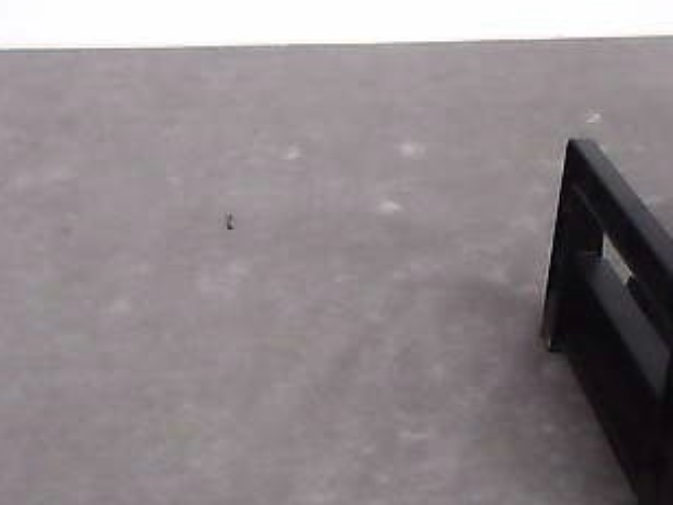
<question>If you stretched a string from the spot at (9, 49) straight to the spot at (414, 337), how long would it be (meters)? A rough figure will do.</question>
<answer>Close to 0.46 meters.</answer>
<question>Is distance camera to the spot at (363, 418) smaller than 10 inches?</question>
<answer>nope</answer>
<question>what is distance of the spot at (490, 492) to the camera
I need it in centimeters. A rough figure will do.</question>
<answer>The depth is 30 centimeters.</answer>
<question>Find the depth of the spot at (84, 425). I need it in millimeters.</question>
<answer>Close to 334 millimeters.</answer>
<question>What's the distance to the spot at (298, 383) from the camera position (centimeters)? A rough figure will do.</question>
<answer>35 centimeters.</answer>
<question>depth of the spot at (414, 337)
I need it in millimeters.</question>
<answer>Close to 380 millimeters.</answer>
